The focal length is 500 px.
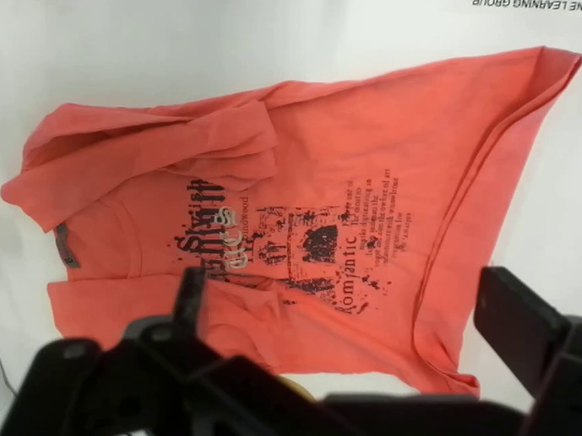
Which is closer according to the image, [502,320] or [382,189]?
[502,320]

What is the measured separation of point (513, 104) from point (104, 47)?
38.0cm

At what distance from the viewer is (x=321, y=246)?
1.790 ft

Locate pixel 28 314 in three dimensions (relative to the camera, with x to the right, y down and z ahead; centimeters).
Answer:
(-33.4, 12.4, 60.7)

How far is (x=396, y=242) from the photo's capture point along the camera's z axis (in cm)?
54.0

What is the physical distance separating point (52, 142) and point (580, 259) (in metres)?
0.558

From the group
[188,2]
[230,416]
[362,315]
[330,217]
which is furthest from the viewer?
[362,315]

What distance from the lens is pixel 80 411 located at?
3.52 inches

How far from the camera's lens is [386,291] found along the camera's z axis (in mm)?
569

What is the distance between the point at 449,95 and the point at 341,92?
9.6 cm

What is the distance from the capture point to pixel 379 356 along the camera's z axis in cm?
60.5

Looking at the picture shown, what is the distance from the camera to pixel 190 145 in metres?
0.467

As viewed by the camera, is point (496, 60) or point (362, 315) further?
point (362, 315)

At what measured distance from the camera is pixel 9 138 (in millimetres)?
498

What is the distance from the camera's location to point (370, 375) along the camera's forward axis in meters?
0.632

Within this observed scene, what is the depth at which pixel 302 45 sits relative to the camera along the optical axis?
1.497 feet

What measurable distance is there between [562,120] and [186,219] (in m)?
0.377

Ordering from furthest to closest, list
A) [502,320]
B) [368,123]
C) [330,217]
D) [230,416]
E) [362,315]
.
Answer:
[362,315] → [330,217] → [368,123] → [502,320] → [230,416]

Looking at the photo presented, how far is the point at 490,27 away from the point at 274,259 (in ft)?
0.990

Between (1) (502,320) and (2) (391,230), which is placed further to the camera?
(2) (391,230)

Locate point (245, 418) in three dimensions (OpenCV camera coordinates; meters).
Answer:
(-0.008, 0.033, 0.083)

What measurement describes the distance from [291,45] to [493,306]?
1.175ft

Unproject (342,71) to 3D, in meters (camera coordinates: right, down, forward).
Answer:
(0.046, -0.135, 0.467)
